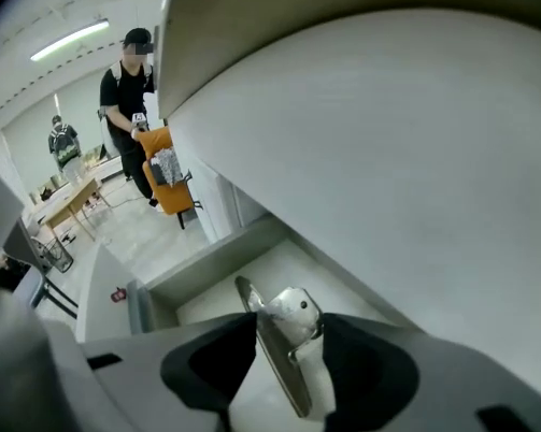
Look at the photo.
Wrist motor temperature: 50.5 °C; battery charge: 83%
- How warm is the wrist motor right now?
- 50.5 °C
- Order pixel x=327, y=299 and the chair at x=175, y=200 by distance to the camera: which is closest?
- pixel x=327, y=299
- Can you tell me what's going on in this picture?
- A gripper with black fingers is reaching toward a metal object in an open pale drawer, while two people in dark clothes stand in the room behind.
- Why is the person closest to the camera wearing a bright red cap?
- The cap that person is wearing is actually black, not red.
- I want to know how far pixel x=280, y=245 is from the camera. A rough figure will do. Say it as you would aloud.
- twenty-five centimetres
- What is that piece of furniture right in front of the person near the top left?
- It's an orange chair.
